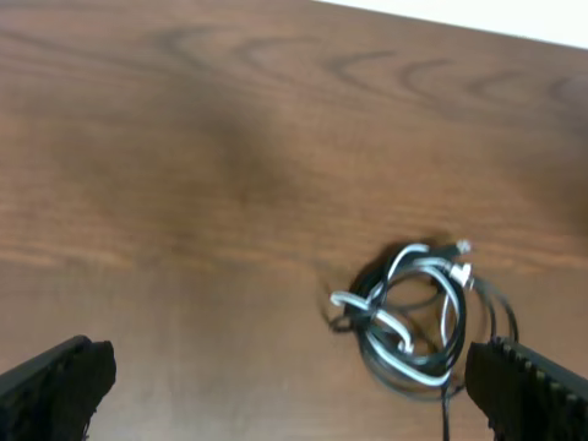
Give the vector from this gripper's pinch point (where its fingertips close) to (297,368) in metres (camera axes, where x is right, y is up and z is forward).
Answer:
(0.004, -0.101, 0.267)

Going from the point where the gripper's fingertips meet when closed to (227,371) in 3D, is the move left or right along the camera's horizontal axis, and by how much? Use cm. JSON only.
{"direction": "left", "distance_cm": 5.7}

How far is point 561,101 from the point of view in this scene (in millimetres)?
563

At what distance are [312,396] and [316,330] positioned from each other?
58 millimetres

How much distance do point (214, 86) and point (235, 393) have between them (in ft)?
1.025

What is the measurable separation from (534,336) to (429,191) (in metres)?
0.194

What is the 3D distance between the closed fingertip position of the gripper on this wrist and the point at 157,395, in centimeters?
28.2

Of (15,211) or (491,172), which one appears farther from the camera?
(491,172)

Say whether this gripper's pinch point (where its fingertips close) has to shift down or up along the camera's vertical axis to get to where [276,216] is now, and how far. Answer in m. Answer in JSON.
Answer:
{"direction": "up", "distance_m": 0.038}

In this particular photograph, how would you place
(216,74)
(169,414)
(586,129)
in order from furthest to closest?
(586,129)
(216,74)
(169,414)

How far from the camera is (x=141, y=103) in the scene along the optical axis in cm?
40.8

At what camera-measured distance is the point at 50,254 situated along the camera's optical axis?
0.343 metres

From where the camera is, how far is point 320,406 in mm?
357

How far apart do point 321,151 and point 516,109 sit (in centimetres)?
29.5

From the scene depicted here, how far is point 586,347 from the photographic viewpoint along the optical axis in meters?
0.443

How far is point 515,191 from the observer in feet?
1.604

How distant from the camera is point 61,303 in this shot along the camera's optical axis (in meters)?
0.333

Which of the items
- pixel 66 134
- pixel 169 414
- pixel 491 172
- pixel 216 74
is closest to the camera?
pixel 169 414

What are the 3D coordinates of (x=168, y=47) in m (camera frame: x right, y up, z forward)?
(-0.138, 0.191, 0.436)

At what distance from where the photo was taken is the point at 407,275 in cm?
41.8

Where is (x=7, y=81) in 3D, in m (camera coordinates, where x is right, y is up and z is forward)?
(-0.278, 0.135, 0.381)

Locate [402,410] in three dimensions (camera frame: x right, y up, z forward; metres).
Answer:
(0.102, -0.179, 0.373)

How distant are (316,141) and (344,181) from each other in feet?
0.181

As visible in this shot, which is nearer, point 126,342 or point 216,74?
point 126,342

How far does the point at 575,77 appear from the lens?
58.7cm

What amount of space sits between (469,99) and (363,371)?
1.221ft
